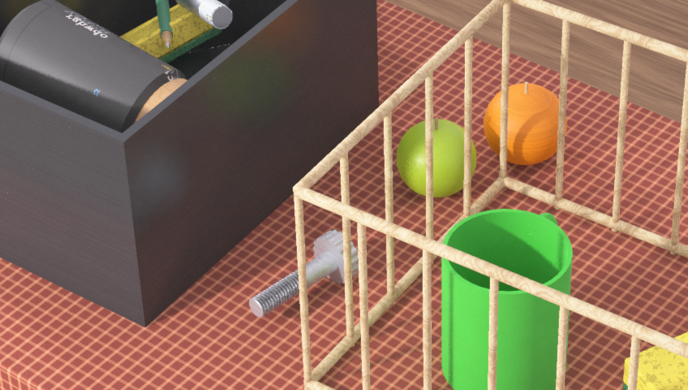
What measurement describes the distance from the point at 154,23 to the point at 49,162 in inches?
8.38

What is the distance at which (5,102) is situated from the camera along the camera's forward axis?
1.511m

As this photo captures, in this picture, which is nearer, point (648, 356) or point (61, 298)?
point (648, 356)

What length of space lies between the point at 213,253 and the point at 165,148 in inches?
5.20

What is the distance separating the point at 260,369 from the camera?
1526 mm

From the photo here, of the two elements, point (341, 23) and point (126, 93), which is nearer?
point (126, 93)

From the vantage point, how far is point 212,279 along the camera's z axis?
1601 mm

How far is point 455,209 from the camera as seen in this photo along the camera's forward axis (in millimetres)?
1656

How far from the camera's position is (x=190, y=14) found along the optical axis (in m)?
1.673

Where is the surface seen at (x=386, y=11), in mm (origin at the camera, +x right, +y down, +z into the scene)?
(37, -158, 1863)

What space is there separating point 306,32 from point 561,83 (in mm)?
193

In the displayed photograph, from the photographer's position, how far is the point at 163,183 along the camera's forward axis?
1.514 metres

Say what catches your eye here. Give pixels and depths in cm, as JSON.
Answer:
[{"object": "mug", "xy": [518, 311], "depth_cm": 143.2}]

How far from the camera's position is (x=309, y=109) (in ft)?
5.413

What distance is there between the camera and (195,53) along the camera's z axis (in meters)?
1.699

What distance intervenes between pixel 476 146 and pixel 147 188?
1.068 feet

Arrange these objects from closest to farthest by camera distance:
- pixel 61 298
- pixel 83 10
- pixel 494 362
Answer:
pixel 494 362, pixel 61 298, pixel 83 10

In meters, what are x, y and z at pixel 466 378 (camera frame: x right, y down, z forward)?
(0.084, 0.126, 1.485)
